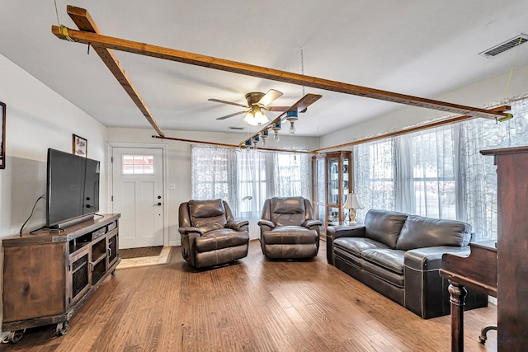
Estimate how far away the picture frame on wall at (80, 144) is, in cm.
342.2
